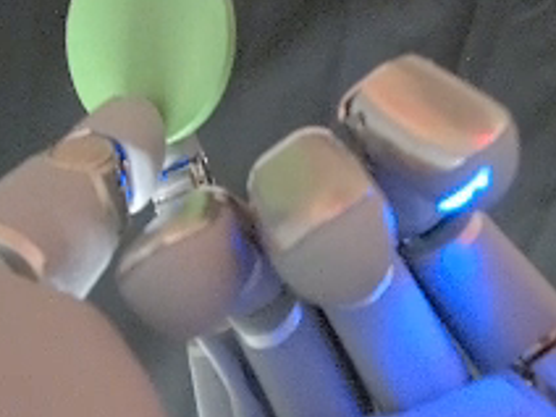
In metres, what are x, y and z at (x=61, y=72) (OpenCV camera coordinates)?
(-0.210, -0.119, 0.577)

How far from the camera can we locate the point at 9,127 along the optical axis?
59.5 cm

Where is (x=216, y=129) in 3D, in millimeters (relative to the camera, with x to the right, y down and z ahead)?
(-58, -65, 556)

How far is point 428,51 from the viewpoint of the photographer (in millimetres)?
515

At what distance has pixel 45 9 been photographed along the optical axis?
57.4 centimetres

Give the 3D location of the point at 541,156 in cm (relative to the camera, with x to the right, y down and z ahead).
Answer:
(22.6, -3.9, 51.1)

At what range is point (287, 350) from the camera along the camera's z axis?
0.098m

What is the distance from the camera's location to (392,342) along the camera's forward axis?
8.9cm

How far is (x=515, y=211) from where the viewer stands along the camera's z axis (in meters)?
0.520

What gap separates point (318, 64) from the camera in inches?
20.97

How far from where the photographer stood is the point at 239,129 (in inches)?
21.74

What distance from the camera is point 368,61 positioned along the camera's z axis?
1.722 ft
